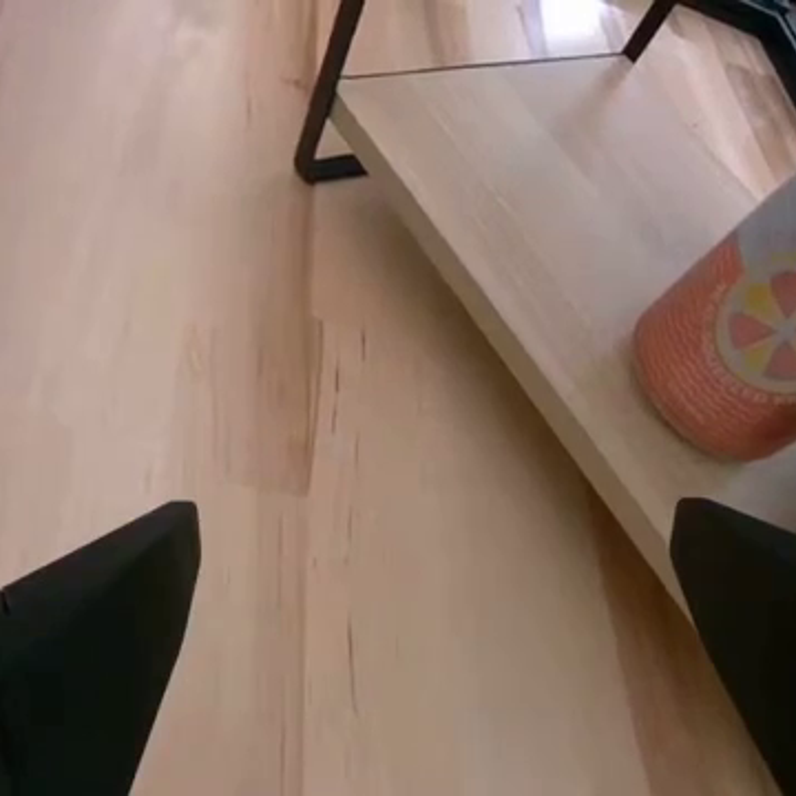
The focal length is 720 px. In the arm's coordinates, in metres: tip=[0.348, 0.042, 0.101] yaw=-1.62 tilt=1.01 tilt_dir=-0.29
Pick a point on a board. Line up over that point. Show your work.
Board: at (560, 222)
Going straight down, the gripper lands at: (270, 690)
Offset right in the image: about 0.090 m
Offset up in the image: about 0.174 m
Image right, in the arm's axes = (cos(yaw), sin(yaw)) = (cos(-1.62), sin(-1.62)) = (-0.049, -0.999)
Image up, in the arm's axes = (-sin(yaw), cos(yaw)) = (0.999, -0.049)
Move = offset right * image right + offset up * image up = 0.090 * (-0.049, -0.999) + 0.174 * (0.999, -0.049) = (0.169, -0.098) m
New position = tip + move = (0.348, 0.042) + (0.169, -0.098) = (0.517, -0.056) m
Length of the move = sqrt(0.169^2 + (-0.098)^2) = 0.195 m
Lined up before the move (within 0.02 m)? 0.195 >= 0.02, so no
